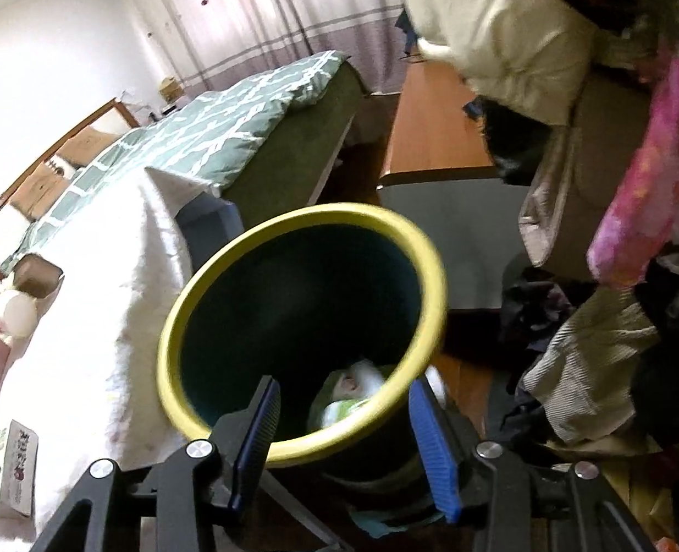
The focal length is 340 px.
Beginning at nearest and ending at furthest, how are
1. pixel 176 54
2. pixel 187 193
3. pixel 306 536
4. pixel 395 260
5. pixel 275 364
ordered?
pixel 395 260
pixel 275 364
pixel 187 193
pixel 306 536
pixel 176 54

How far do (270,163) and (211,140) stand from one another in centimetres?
26.1

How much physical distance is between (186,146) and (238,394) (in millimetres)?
1248

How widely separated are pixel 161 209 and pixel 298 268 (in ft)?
0.779

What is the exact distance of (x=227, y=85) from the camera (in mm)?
2724

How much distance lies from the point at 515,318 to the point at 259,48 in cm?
299.3

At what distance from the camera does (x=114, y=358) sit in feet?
0.652

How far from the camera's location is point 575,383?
1.023 feet

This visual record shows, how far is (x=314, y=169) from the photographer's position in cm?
130.8

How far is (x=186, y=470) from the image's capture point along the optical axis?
63mm

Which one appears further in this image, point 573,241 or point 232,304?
point 232,304

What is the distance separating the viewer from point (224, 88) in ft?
9.036

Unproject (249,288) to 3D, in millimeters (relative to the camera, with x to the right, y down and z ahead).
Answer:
(-91, 12, 337)

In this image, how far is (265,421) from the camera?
0.309ft

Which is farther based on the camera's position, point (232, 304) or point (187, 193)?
point (187, 193)

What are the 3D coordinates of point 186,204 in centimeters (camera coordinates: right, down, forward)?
(-26.4, -12.8, 53.7)

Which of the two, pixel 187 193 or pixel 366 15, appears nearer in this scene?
pixel 187 193

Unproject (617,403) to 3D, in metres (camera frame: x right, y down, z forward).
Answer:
(0.304, 0.131, 0.254)

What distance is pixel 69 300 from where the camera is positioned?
11.26 inches

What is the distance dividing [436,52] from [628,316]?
0.294 meters

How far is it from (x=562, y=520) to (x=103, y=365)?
0.262m

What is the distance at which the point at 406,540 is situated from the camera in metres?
0.605

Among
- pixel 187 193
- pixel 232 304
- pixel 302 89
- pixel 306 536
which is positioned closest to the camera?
pixel 232 304
